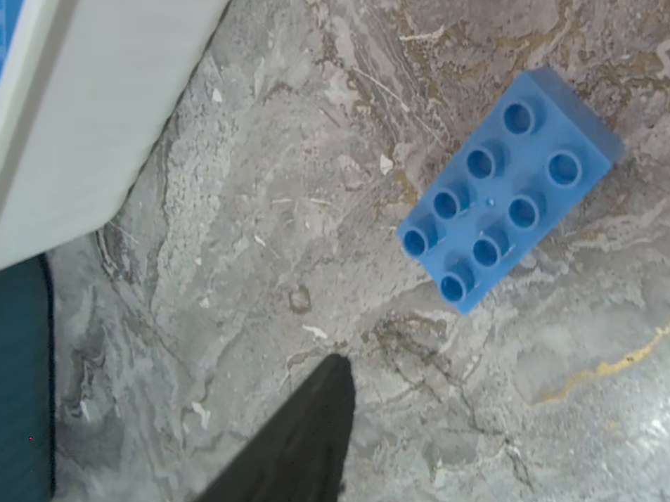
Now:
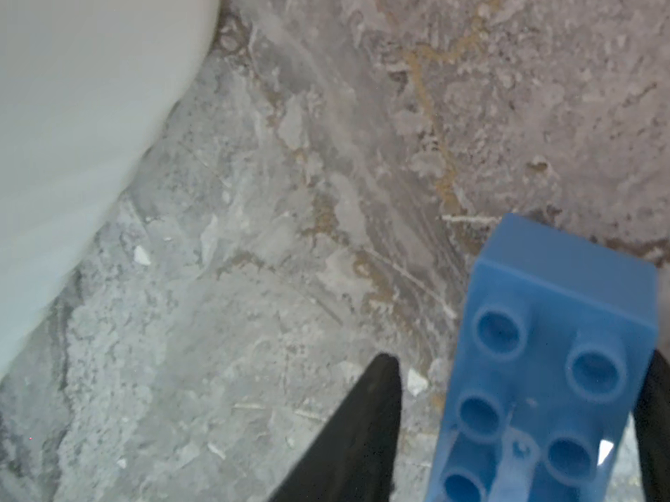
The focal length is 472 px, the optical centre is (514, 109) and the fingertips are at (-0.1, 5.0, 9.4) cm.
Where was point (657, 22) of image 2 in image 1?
out of view
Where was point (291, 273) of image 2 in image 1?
[308, 94]
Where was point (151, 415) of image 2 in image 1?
[218, 218]
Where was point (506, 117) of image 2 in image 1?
out of view
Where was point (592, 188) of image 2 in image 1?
[486, 4]
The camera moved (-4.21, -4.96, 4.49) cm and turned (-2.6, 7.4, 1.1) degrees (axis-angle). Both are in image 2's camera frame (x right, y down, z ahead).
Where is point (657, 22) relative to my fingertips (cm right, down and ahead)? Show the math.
Same point in image 1: out of view, so can't triangulate
Depth ~ 8.3 cm
Right of the camera = (x - centre x) * depth / focal length = (657 - 514) * 8.3 / 472 = 2.5 cm
Down from the camera = (y - centre y) * depth / focal length = (22 - 109) * 8.3 / 472 = -1.5 cm
From the fingertips = (right, down, depth) - fingertips = (2.5, -1.5, 8.3) - (-0.1, 5.0, 9.4) = (2.6, -6.5, -1.1) cm
Between the fingers? no
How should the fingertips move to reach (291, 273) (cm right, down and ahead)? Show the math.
Same point in image 1: (308, 94)
Lens distortion: small
With the camera's turn undone = (308, 94) rotated by (2.6, -7.4, -1.1) degrees = (230, 76)
Disparity in y = 76 - 273 = -197 px
Pixels from centre = 76 - 109 = -33 px
Depth = (focal length * move down - pixels from centre * move ahead) / disparity = (472 * (-4.96) - (-33) * 4.49) / (-197) = (-2341.12 - (-148.17)) / (-197) = -2192.95 / (-197) = 11.1 cm
Right of the camera ~ -5.2 cm
Down from the camera ~ 3.6 cm
From the fingertips = (right, down, depth) - fingertips = (-5.2, 3.6, 11.1) - (-0.1, 5.0, 9.4) = (-5.1, -1.4, 1.7) cm
Between the fingers? no
